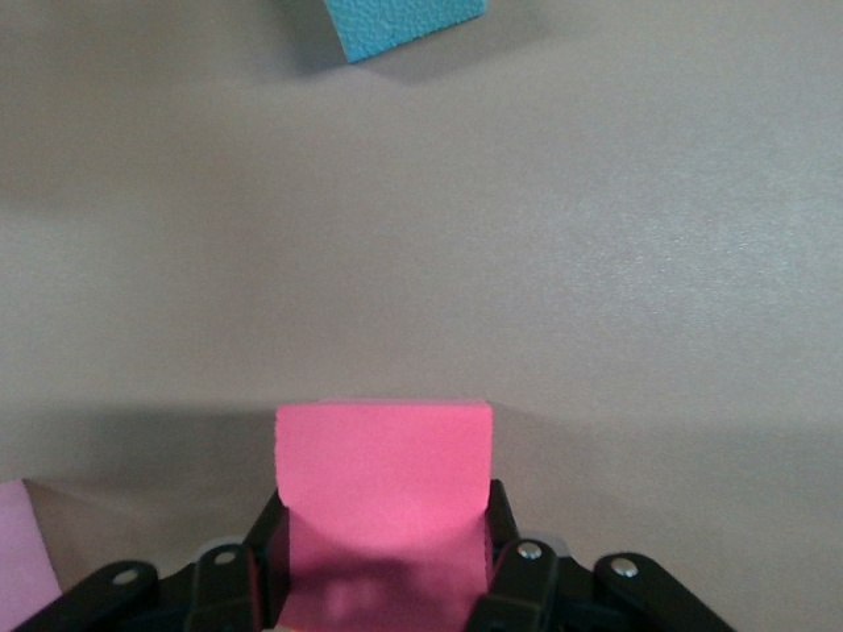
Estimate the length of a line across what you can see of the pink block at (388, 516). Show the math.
Real span ≈ 5.1 cm
Endpoints: (291, 516), (484, 516)
Span in pixels = 484 - 291 = 193 px
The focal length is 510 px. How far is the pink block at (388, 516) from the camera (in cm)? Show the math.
Distance = focal length × real span / span in pixels = 510 × 5.1 / 193 = 13.5 cm
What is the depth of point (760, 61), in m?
0.197
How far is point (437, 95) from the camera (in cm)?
20.5
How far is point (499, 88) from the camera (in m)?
0.204
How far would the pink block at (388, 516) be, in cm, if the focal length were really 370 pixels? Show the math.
Distance = focal length × real span / span in pixels = 370 × 5.1 / 193 = 9.8 cm
